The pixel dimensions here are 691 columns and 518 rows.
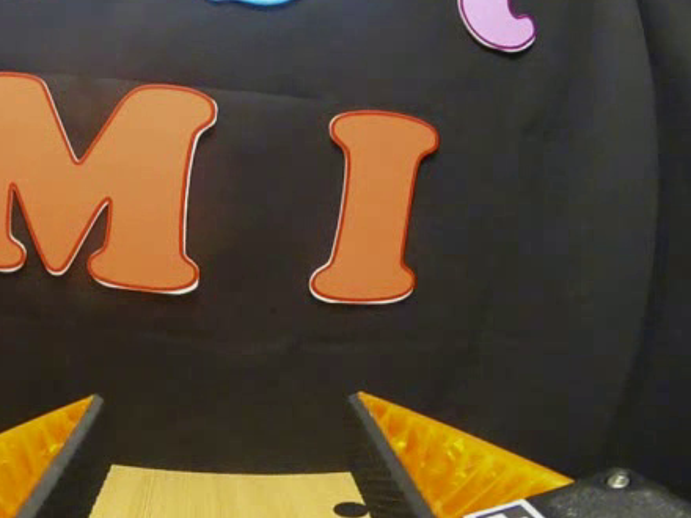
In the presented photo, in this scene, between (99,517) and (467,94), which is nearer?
(99,517)

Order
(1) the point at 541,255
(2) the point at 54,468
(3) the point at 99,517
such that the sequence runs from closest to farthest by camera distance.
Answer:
(2) the point at 54,468 < (3) the point at 99,517 < (1) the point at 541,255

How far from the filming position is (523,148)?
0.76m

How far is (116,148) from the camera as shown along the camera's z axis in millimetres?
583

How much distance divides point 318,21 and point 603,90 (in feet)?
1.78

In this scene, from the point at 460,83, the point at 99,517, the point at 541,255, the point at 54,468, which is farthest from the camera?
the point at 541,255

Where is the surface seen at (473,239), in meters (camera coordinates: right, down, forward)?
(0.199, -0.028, 0.763)

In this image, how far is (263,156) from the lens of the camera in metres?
0.65

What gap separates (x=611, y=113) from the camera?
0.80 metres

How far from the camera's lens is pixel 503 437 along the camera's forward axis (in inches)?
33.49

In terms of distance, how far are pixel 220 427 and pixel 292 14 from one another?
2.315ft

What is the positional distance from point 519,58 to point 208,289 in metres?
0.63

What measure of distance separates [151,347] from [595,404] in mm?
836

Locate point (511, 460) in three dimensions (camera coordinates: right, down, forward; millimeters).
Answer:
(43, 57, 111)

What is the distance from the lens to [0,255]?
0.57 m

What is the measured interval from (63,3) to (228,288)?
20.38 inches

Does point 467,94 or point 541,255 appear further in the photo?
point 541,255

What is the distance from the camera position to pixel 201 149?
0.62 meters

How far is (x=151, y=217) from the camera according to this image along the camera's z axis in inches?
24.23

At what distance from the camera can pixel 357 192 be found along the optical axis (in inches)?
27.25

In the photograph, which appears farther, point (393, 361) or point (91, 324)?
point (393, 361)

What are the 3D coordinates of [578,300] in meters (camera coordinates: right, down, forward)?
(0.419, 0.097, 0.829)

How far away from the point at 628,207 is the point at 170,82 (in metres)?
0.82
